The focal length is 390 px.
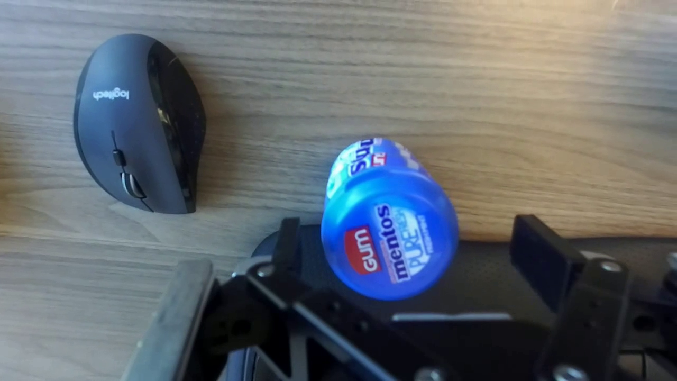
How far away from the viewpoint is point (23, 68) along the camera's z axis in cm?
23.8

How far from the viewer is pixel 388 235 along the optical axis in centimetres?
14.5

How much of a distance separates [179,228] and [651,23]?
309 millimetres

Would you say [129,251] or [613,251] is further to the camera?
[129,251]

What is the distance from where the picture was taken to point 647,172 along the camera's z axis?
0.782 feet

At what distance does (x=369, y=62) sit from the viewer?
22.8cm

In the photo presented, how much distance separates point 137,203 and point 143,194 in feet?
0.05

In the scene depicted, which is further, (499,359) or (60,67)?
(60,67)

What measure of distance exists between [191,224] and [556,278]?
8.54 inches

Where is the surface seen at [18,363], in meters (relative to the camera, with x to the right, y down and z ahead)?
(-0.246, 0.134, 0.300)

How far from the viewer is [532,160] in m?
0.24

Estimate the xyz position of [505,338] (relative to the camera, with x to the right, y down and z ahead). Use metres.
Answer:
(0.039, 0.034, 0.090)

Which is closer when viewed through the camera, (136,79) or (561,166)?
(136,79)

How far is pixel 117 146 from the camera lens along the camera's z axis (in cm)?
21.2

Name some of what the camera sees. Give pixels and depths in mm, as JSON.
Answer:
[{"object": "lid", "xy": [390, 238], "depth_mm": 145}]

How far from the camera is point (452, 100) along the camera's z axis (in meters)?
0.23

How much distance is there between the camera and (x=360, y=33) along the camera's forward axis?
0.22 meters

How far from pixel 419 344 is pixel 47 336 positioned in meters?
0.33
